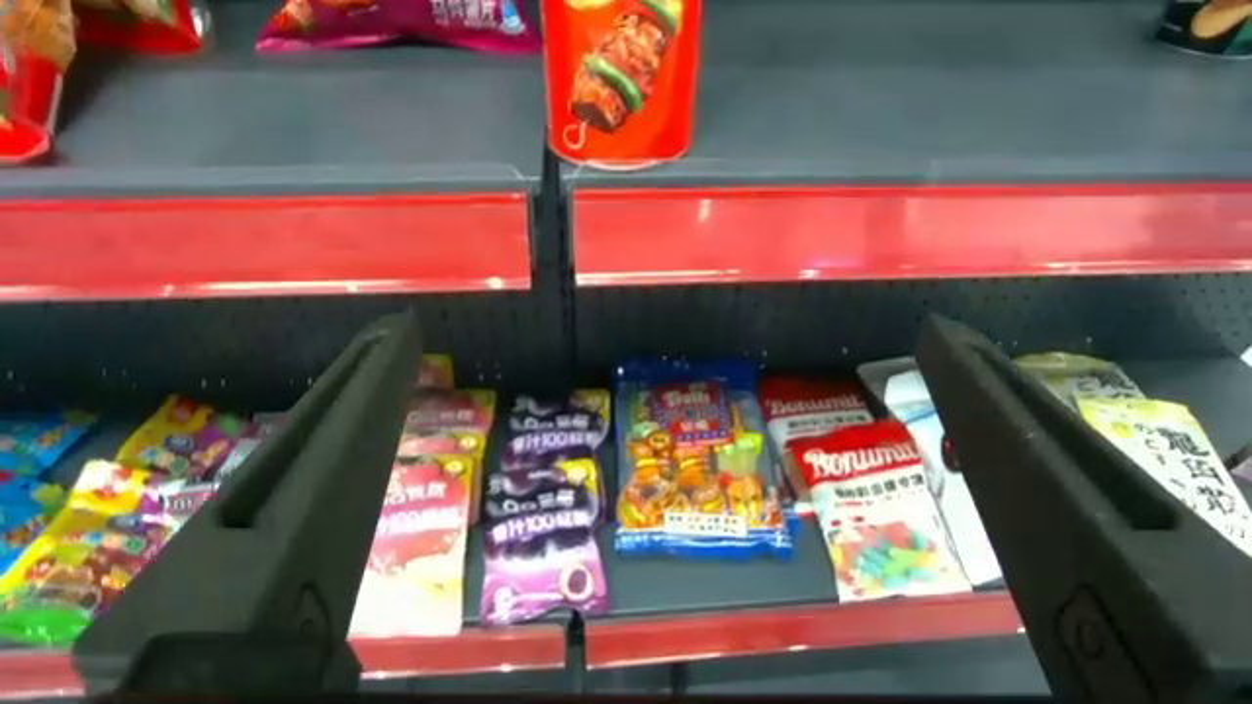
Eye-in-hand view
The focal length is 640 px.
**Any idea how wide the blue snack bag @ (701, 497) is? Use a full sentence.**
From the image, the width of the blue snack bag @ (701, 497) is estimated at 0.153 metres.

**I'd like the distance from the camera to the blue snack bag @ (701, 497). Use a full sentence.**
The depth of the blue snack bag @ (701, 497) is 0.597 metres.

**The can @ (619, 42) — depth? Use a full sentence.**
Looking through the camera, the can @ (619, 42) is about 0.238 metres away.

